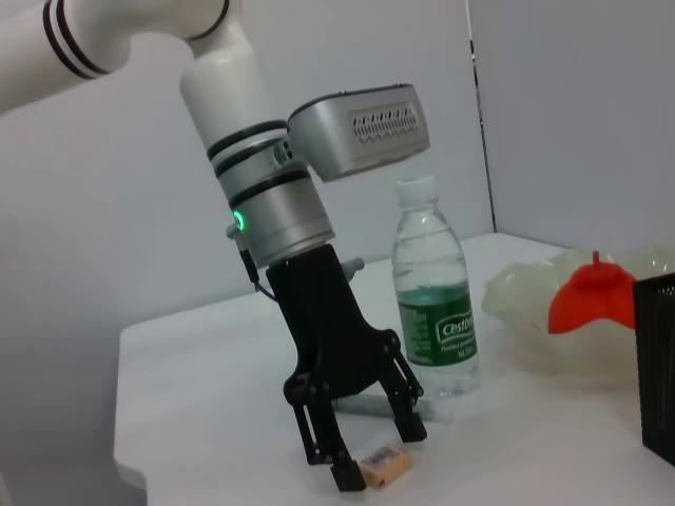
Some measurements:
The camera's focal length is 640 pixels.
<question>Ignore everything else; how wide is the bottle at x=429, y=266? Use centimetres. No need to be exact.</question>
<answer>Roughly 6cm.</answer>
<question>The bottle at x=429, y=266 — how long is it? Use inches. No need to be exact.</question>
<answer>7in.</answer>
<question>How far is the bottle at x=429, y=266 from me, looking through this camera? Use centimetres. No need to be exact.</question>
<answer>I'd say 50cm.</answer>
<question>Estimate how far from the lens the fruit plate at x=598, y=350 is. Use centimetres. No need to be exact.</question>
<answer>The camera is 49cm from the fruit plate at x=598, y=350.</answer>
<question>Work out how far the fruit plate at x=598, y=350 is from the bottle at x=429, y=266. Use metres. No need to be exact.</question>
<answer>0.14m or so.</answer>
